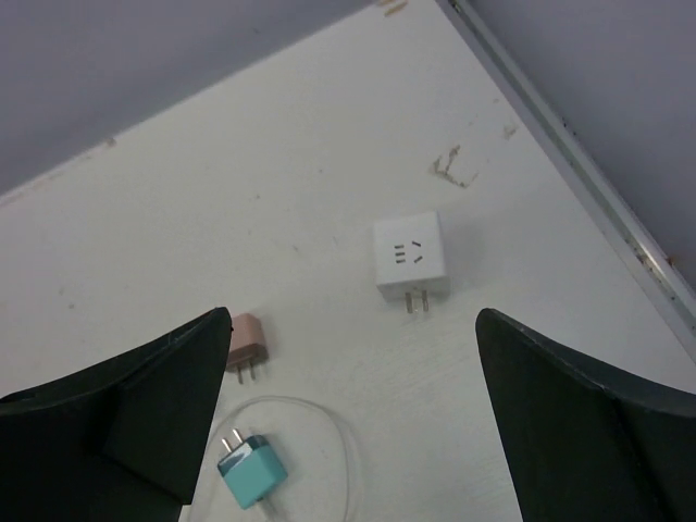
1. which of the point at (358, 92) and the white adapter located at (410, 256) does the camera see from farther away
point at (358, 92)
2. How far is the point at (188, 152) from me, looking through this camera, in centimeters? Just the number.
51.4
